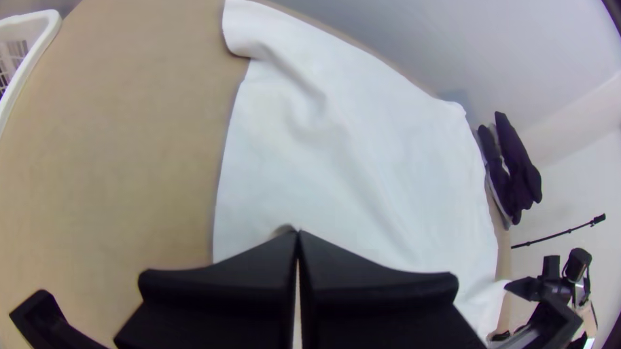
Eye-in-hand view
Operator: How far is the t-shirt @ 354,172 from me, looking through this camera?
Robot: 25.4 cm
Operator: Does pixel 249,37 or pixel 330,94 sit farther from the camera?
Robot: pixel 330,94
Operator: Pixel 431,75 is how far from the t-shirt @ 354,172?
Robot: 54.6 cm
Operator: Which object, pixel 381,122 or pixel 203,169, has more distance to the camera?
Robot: pixel 381,122
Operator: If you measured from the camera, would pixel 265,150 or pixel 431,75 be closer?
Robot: pixel 265,150
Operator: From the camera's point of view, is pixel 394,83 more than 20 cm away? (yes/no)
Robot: yes
